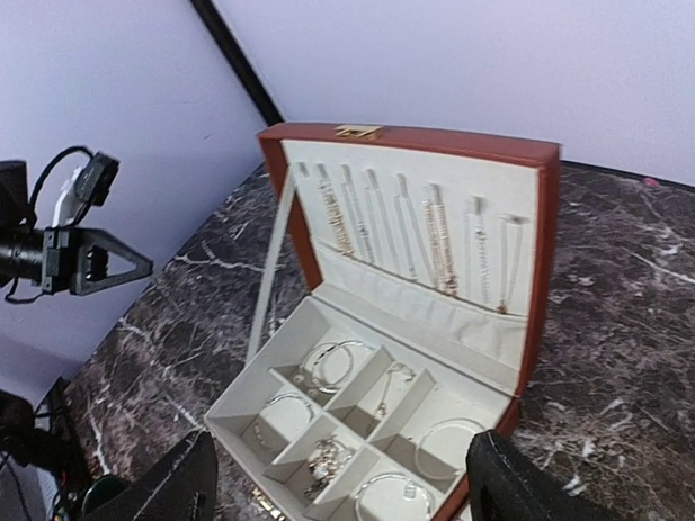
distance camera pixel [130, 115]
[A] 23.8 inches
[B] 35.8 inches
A

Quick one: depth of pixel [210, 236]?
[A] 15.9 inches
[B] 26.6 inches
B

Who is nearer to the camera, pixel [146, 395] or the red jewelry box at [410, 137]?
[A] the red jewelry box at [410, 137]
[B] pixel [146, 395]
A

